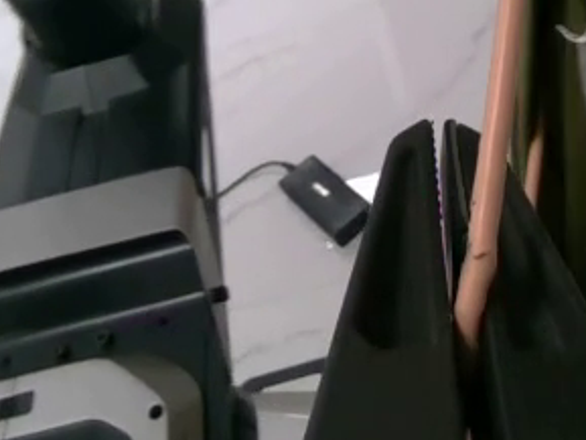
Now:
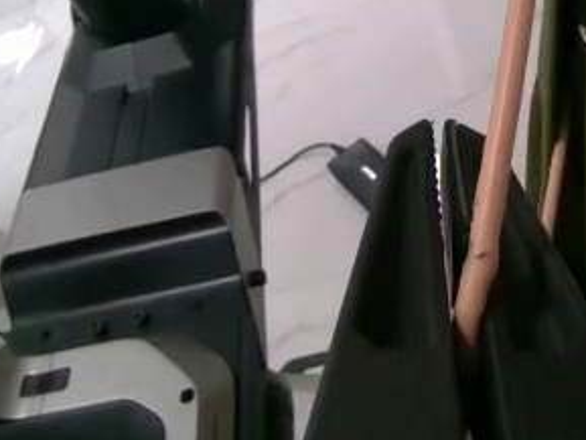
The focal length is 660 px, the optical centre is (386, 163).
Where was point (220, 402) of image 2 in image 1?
[188, 418]
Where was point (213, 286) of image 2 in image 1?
[177, 304]
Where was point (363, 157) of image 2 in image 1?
[315, 173]
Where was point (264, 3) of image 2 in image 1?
[215, 24]
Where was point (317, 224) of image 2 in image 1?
[270, 241]
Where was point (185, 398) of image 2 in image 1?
[154, 414]
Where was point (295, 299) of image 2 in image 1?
[251, 318]
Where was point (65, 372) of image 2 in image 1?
[29, 395]
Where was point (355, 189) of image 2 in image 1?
[308, 206]
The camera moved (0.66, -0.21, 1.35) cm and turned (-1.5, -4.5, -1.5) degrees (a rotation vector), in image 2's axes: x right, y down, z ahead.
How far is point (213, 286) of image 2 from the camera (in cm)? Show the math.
Same point in image 1: (177, 304)
Lens distortion: small
Without the rotation = (177, 304) rotated by (1.5, 4.5, 1.5) degrees = (230, 279)
Disparity in x = 230 - 213 = 17 px
Pixels from centre = 230 - 386 = -156 px
Depth = (focal length * move right - pixels from centre * move ahead) / disparity = (660 * 0.66 - (-156) * 1.35) / 17 = (435.6 - (-210.6)) / 17 = 646.2 / 17 = 38.0 cm
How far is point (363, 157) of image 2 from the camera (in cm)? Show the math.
Same point in image 1: (315, 173)
Lens distortion: small
Without the rotation = (315, 173) rotated by (1.5, 4.5, 1.5) degrees = (367, 155)
Disparity in x = 367 - 363 = 4 px, too small to triangulate
Depth by eye: about 132.8 cm
